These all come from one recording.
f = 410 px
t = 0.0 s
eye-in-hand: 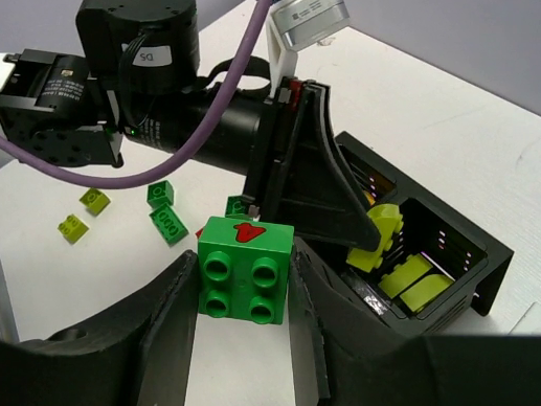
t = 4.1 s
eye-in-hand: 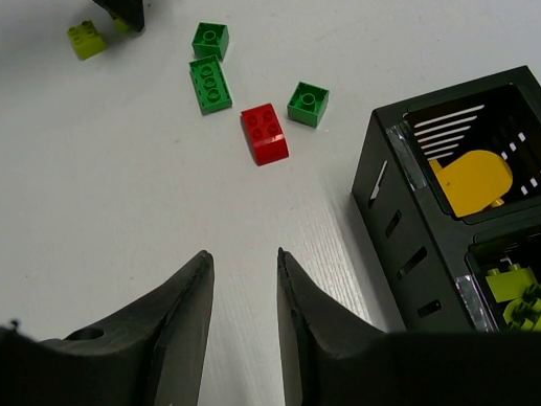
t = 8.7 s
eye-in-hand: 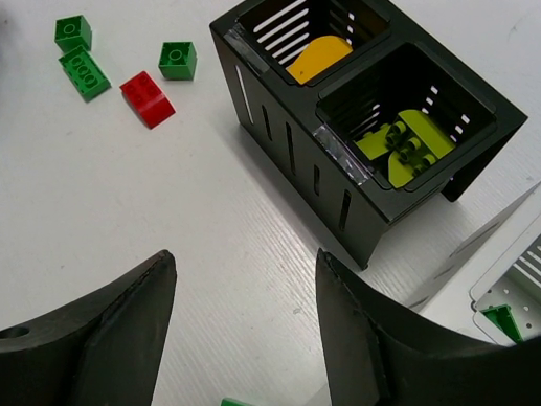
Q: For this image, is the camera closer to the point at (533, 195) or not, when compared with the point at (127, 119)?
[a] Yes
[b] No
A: [a] Yes
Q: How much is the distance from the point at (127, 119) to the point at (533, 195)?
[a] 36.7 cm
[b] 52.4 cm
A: [a] 36.7 cm
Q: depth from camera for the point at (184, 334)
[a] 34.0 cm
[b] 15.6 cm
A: [a] 34.0 cm
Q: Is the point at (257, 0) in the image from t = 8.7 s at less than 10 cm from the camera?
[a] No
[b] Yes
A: [a] No
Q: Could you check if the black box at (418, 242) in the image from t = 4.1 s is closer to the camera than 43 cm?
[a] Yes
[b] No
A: [a] Yes
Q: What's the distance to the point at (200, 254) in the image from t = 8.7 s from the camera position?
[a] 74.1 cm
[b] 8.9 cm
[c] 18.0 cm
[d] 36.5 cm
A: [d] 36.5 cm
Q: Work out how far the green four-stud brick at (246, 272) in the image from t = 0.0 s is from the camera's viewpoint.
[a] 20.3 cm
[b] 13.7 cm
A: [b] 13.7 cm
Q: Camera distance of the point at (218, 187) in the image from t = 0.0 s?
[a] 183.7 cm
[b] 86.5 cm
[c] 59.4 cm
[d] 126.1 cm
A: [c] 59.4 cm
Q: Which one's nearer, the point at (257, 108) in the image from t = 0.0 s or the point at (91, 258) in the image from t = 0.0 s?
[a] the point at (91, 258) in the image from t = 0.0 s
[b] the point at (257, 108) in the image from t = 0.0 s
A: [b] the point at (257, 108) in the image from t = 0.0 s
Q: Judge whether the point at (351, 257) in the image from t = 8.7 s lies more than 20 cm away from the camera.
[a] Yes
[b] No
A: [a] Yes
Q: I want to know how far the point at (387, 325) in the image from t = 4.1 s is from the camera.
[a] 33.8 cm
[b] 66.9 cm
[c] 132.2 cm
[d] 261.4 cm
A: [a] 33.8 cm
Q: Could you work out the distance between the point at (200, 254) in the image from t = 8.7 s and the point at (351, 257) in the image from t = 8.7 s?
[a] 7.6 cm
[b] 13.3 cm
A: [b] 13.3 cm
